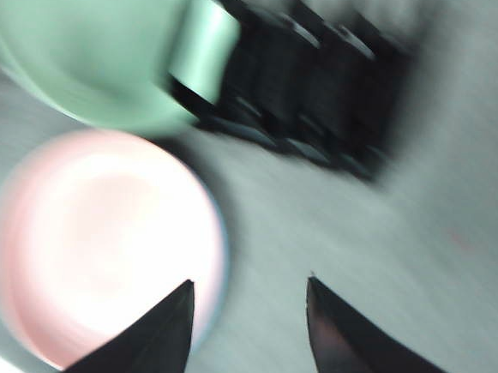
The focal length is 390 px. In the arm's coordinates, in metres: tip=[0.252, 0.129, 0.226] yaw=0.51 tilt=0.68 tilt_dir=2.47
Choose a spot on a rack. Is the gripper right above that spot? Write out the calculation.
Rack: pixel (310, 88)
Going straight down, the gripper lands at: (321, 297)
Gap right in the picture ≈ 0.002 m
Gap up in the picture ≈ 0.165 m
Picture right, in the arm's axes = (cos(yaw), sin(yaw)) = (cos(0.51), sin(0.51)) = (0.873, 0.488)
Picture up, in the arm's axes = (-sin(yaw), cos(yaw)) = (-0.488, 0.873)
Move = gap right * picture right + gap up * picture up = 0.002 * (0.873, 0.488) + 0.165 * (-0.488, 0.873) = (-0.079, 0.145) m
Goal = tip + move = (0.252, 0.129) + (-0.079, 0.145) = (0.173, 0.274) m
Distance to move = sqrt((-0.079)^2 + 0.145^2) = 0.165 m
Lined up (within 0.02 m)? 0.165 >= 0.02, so no
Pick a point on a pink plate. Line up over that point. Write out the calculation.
Pink plate: pixel (105, 251)
Going straight down, the gripper lands at: (321, 297)
Gap right in the picture ≈ -0.192 m
Gap up in the picture ≈ 0.039 m
Picture right, in the arm's axes = (cos(yaw), sin(yaw)) = (cos(0.51), sin(0.51)) = (0.873, 0.488)
Picture up, in the arm's axes = (-sin(yaw), cos(yaw)) = (-0.488, 0.873)
Move = gap right * picture right + gap up * picture up = -0.192 * (0.873, 0.488) + 0.039 * (-0.488, 0.873) = (-0.187, -0.060) m
Goal = tip + move = (0.252, 0.129) + (-0.187, -0.060) = (0.065, 0.069) m
Distance to move = sqrt((-0.187)^2 + (-0.060)^2) = 0.196 m
Lined up before moving (within 0.02 m)? 0.196 >= 0.02, so no
